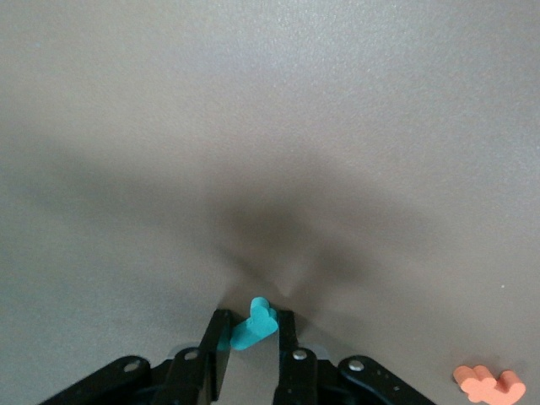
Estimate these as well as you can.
**Question:** Give the 3D distance separating the brown table near column 270, row 126 and the spot at pixel column 98, row 312. Measure in mm.
**Answer:** 120 millimetres

**Question:** Is the brown table near column 270, row 126 more distant from the camera than 50 millimetres? Yes or no?
**Answer:** Yes

**Question:** The spot at pixel column 98, row 312: how much farther than the spot at pixel column 30, row 151, in mm?
**Answer:** 23 millimetres

**Question:** Find out if the spot at pixel column 453, row 105 is farther than 90 millimetres from the camera
Yes or no?
**Answer:** Yes

**Question:** Quick check: how far is the spot at pixel column 266, row 86 from the spot at pixel column 453, row 105, in mm?
**Answer:** 71 millimetres

